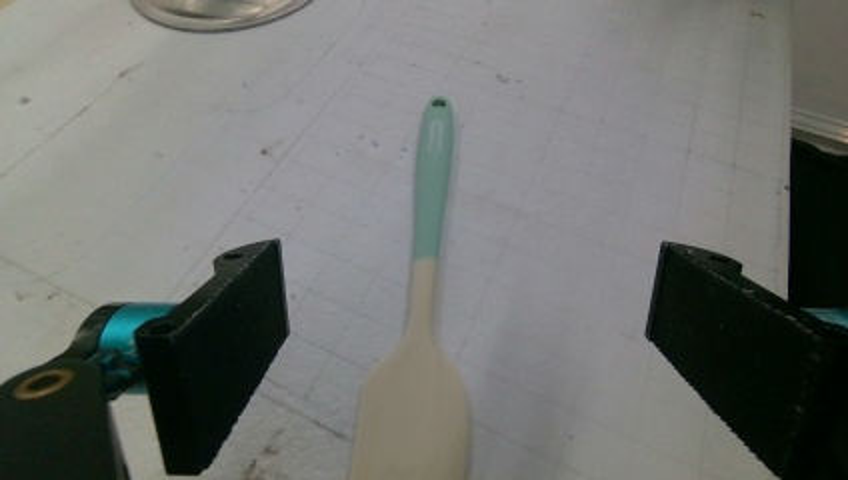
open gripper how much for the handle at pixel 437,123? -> 1.7 centimeters.
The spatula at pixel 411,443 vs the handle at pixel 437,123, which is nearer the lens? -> The spatula.
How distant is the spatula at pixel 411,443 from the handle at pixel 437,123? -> 16.6 centimeters.
